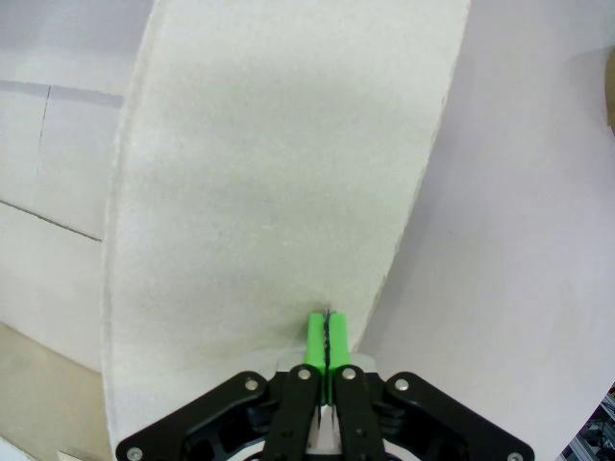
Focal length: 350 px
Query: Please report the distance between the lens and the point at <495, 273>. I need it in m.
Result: Looks like 0.215 meters.
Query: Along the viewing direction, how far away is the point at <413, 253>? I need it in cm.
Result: Depth: 21.1 centimeters.
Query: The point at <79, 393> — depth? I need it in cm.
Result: I'd say 24.6 centimeters.
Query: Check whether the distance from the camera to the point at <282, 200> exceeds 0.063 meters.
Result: Yes
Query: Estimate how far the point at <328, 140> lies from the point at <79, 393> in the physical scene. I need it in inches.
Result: That's roughly 12.3 inches.
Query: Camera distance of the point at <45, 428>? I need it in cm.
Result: I'd estimate 27.2 centimeters.
